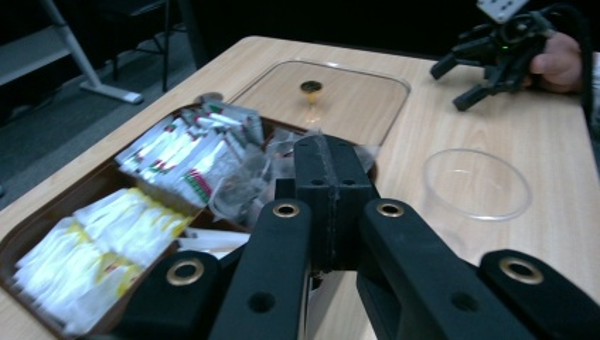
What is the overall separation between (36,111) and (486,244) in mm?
2427

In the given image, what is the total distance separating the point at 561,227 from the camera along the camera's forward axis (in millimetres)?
296

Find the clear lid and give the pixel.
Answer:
(368, 99)

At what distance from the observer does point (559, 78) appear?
414 mm

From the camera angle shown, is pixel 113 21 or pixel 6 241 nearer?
pixel 6 241

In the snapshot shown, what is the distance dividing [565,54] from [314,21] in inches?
28.65

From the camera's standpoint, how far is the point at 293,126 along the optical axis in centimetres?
33.1

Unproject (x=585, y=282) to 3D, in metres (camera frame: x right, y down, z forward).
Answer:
(0.241, 0.095, 0.259)

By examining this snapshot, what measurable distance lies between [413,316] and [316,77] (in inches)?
20.08

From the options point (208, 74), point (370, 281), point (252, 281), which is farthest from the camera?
point (208, 74)

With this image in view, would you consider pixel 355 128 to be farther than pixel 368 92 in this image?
No

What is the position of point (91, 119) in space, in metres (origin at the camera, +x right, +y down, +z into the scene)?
(-1.202, -0.291, 1.754)

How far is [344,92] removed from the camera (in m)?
0.488

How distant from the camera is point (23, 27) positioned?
1795 mm

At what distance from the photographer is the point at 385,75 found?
517 millimetres

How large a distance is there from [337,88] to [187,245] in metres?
0.349

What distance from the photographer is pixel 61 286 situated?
24.5 cm

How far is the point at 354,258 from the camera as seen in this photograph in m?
0.092
